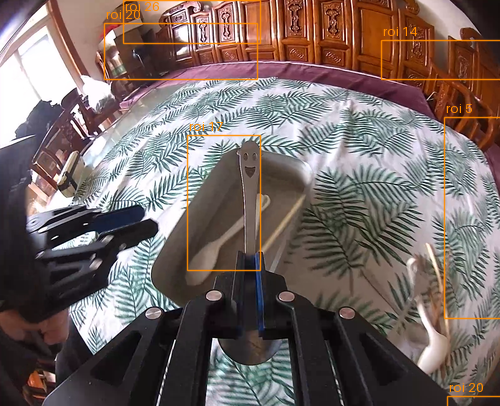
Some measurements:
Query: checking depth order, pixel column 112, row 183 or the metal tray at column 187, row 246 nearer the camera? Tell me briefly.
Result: The metal tray at column 187, row 246, it seems.
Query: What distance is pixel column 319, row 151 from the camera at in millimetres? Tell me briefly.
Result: Roughly 302 millimetres from the viewpoint.
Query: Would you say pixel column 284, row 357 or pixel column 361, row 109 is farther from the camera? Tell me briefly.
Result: Pixel column 361, row 109 is the more distant one.
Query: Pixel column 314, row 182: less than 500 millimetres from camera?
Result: yes
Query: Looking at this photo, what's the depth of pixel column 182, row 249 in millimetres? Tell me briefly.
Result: Maybe 225 millimetres.
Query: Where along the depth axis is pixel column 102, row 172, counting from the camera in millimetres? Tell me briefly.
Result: 422 millimetres.
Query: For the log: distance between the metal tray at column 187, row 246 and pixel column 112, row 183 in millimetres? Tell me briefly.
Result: approx 306 millimetres
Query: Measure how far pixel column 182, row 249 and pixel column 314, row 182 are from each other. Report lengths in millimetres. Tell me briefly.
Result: About 202 millimetres apart.
